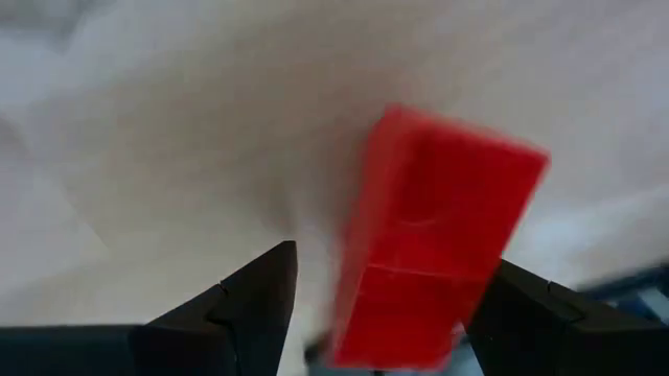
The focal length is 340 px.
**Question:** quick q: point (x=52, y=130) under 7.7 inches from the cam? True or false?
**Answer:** true

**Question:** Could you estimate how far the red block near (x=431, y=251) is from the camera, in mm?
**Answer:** Estimated at 78 millimetres.

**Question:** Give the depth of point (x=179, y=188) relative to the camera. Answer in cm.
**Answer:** Depth: 10.7 centimetres.

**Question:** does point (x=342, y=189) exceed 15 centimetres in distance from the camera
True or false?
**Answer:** false

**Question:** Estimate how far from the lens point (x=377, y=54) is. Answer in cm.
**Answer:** Estimated at 9.6 centimetres.

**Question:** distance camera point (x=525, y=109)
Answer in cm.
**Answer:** About 11.0 centimetres.

